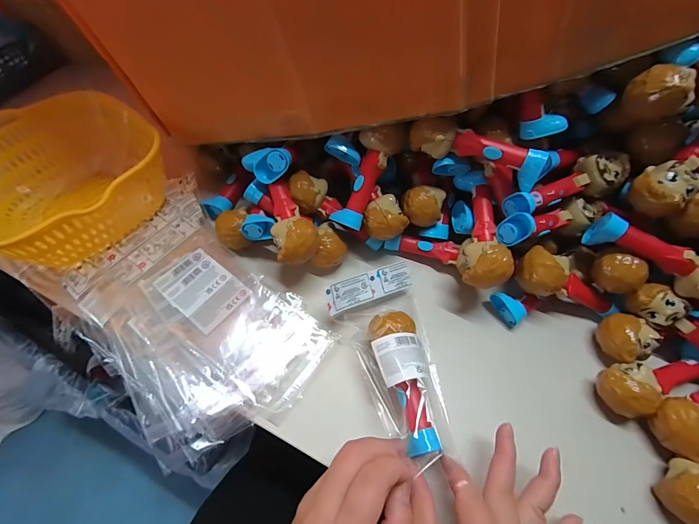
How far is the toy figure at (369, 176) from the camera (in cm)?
34.2
